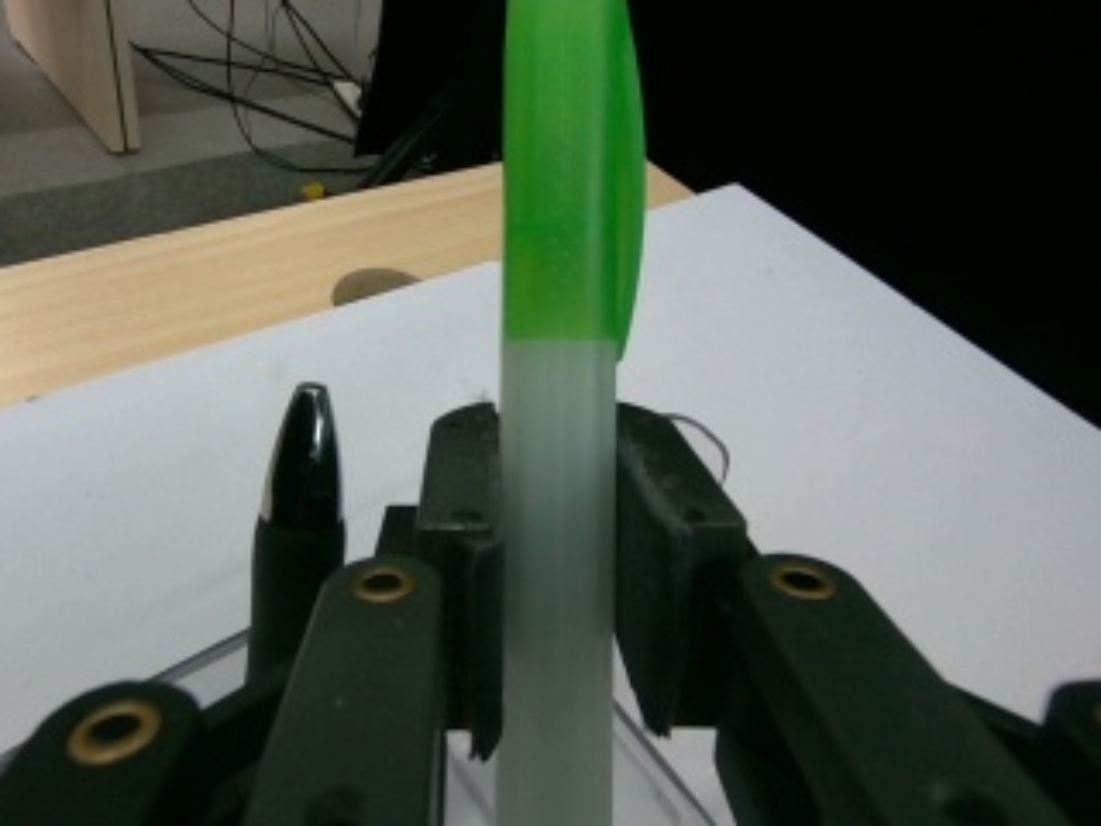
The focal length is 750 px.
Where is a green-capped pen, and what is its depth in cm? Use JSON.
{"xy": [572, 98], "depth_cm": 8.8}
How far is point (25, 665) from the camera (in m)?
0.19
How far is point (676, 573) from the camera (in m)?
0.07
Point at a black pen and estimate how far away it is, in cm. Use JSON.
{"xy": [301, 521], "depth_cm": 8.4}
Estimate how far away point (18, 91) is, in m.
1.59
